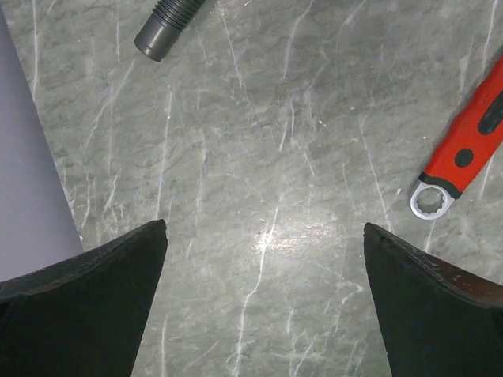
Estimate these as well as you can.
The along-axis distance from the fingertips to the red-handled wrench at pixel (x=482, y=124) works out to 10.7 cm.
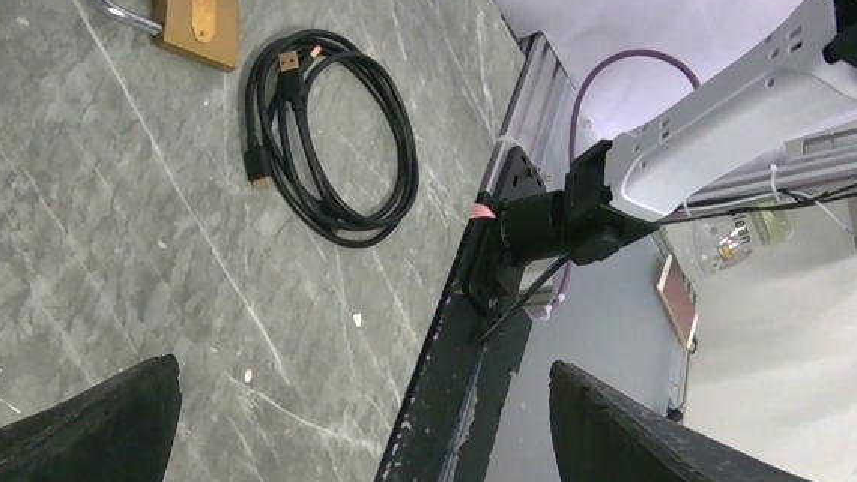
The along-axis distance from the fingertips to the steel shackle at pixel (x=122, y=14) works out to 27.1 cm.
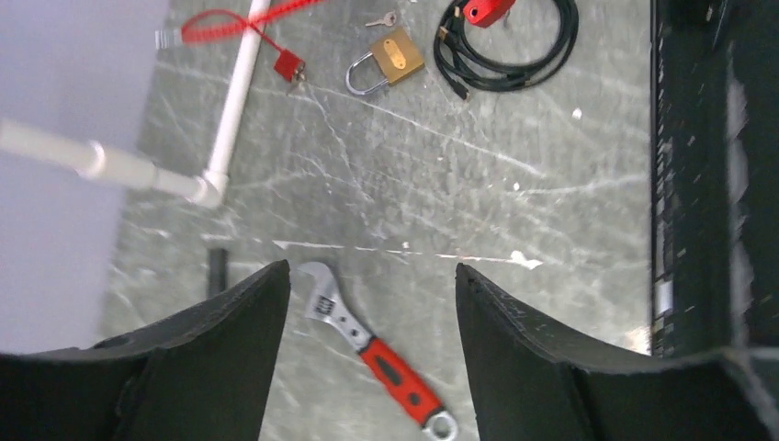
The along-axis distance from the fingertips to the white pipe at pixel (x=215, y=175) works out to 29.9 cm.
